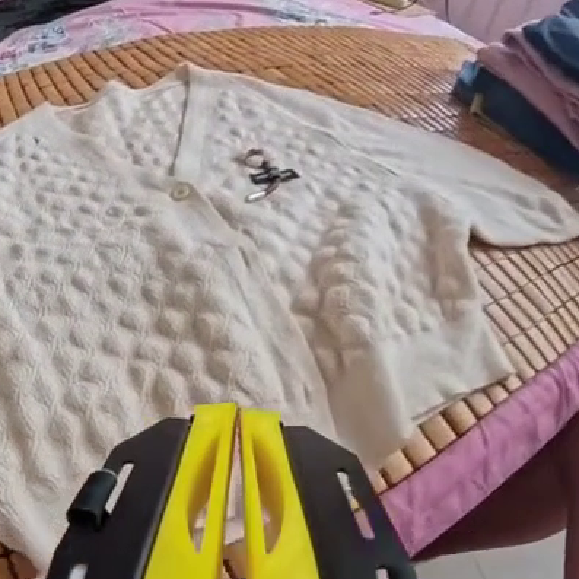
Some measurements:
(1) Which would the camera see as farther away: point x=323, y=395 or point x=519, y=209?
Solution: Point x=519, y=209
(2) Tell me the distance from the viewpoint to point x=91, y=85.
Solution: 68.1 centimeters
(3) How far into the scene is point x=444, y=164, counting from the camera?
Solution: 66.7 centimeters
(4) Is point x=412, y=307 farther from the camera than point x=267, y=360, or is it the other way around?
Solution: Point x=412, y=307
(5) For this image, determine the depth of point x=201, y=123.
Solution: 60.8 centimeters
